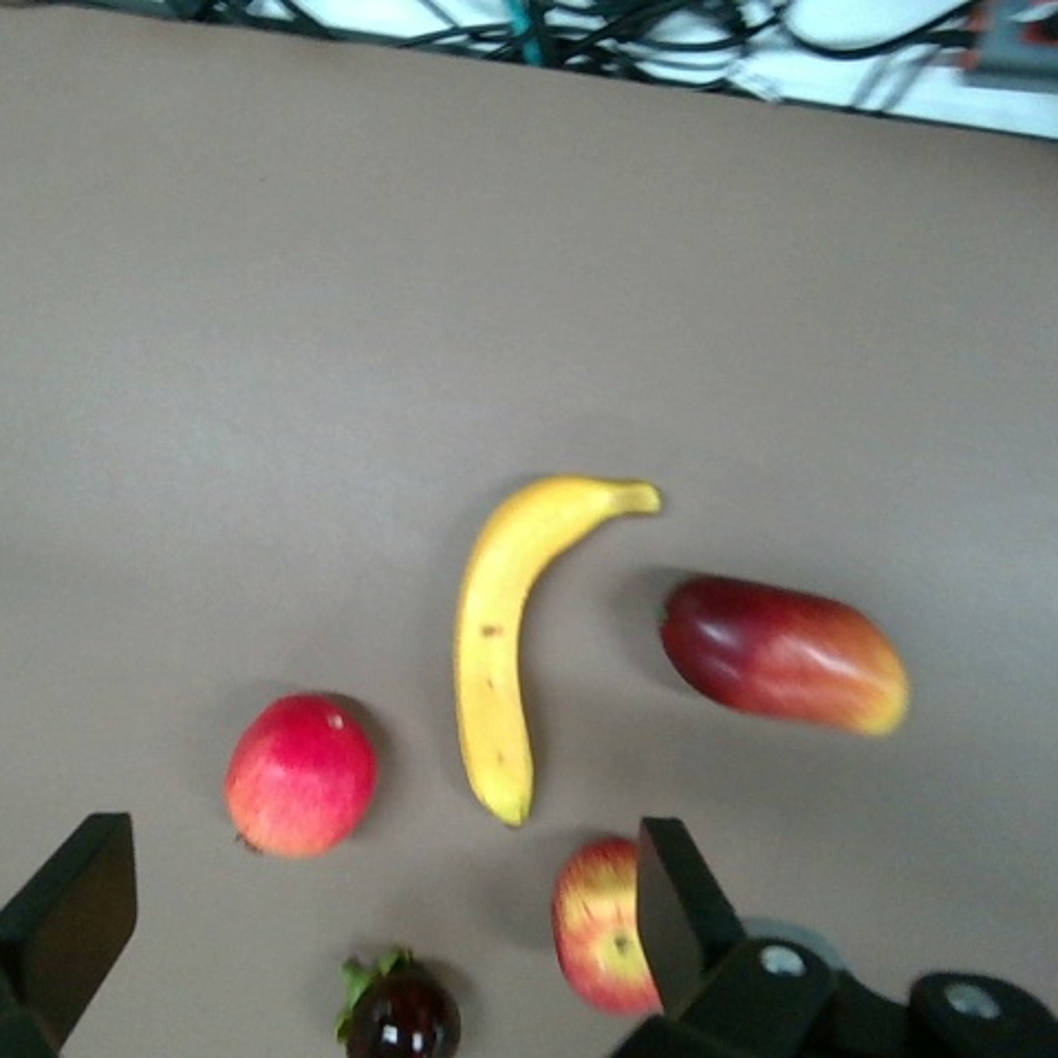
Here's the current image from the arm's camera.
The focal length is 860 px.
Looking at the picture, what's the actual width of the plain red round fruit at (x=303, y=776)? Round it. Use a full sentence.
The breadth of the plain red round fruit at (x=303, y=776) is about 8 cm.

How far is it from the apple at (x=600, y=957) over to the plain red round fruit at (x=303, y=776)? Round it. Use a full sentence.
A straight line from the apple at (x=600, y=957) to the plain red round fruit at (x=303, y=776) would be 16 cm long.

